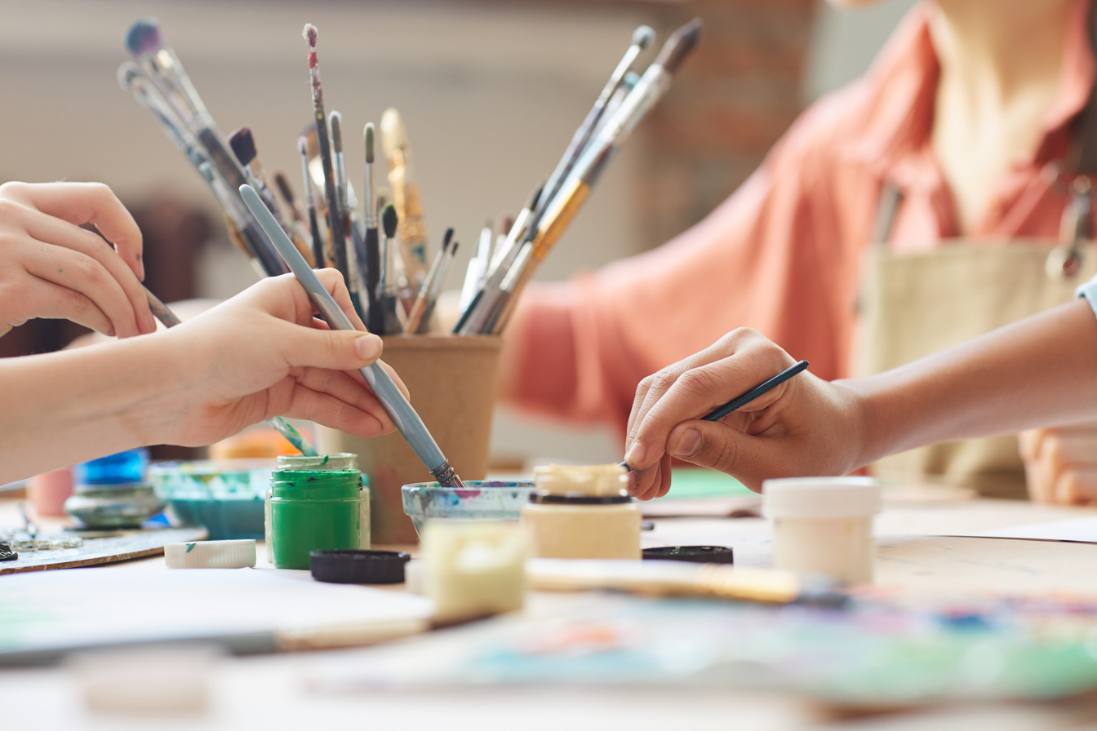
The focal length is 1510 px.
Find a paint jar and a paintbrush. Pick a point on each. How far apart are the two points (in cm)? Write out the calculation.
Paint jar: pixel (823, 525), depth ≈ 60.4 cm
Paintbrush: pixel (592, 168), depth ≈ 82.9 cm
Gap across the image ≈ 19.3 cm
Depth gap = 82.9 − 60.4 = 22.5 cm
Total distance = √(gap across the image² + depth gap²) = √(19.3² + 22.5²) = 29.6 cm
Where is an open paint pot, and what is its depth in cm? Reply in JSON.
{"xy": [465, 501], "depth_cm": 68.4}
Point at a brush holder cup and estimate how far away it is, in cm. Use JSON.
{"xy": [444, 414], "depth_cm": 78.8}
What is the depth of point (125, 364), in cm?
63.7
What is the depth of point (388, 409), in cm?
72.1
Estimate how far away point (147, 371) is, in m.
0.640
